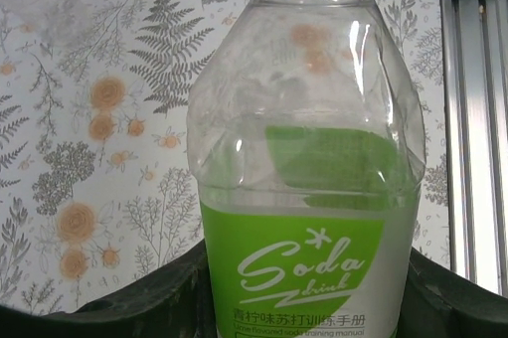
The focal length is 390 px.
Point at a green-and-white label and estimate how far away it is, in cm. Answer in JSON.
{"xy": [308, 287], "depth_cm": 8.5}
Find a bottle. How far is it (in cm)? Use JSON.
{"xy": [305, 131], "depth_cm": 7.7}
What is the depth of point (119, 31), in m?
0.454
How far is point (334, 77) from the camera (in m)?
0.079
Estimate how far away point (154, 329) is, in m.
0.071
